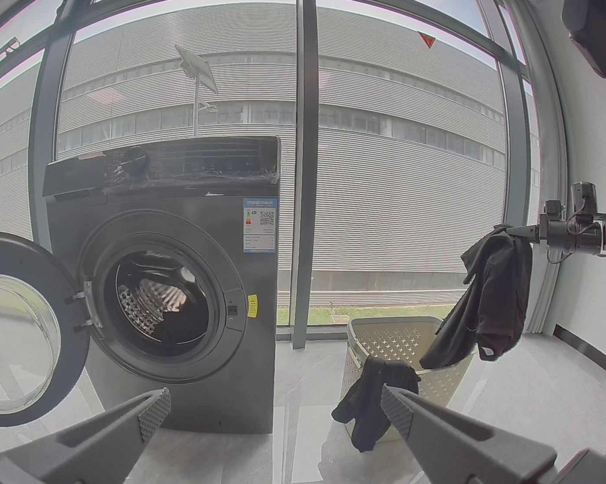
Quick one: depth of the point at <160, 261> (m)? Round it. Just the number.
0.48
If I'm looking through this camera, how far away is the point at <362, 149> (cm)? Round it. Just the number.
110
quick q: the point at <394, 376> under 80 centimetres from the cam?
Yep.
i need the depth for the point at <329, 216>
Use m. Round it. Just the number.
1.12
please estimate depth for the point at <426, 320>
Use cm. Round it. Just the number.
76
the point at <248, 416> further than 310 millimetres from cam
Yep.
